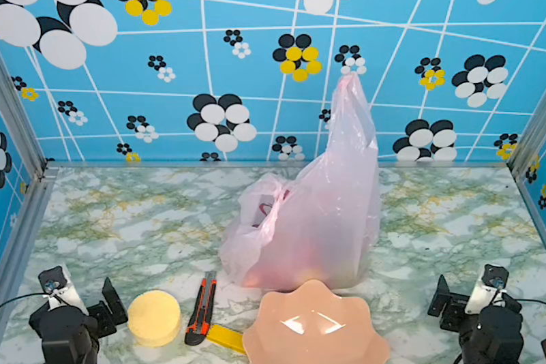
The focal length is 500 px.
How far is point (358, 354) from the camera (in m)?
0.90
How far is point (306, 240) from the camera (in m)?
0.91
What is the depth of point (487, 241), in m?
1.08
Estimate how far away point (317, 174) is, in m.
0.87
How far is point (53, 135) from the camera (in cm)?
120.5
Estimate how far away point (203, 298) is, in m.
0.99
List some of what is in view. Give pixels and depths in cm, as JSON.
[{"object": "pink plastic bag", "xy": [314, 225], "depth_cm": 90.1}, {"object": "yellow flat piece", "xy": [222, 336], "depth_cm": 93.8}, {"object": "pink scalloped fruit plate", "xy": [313, 350], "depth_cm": 92.7}]
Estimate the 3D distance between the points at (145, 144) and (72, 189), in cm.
20.3
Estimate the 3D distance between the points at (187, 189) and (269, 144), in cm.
23.5
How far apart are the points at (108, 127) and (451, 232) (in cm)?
81.7
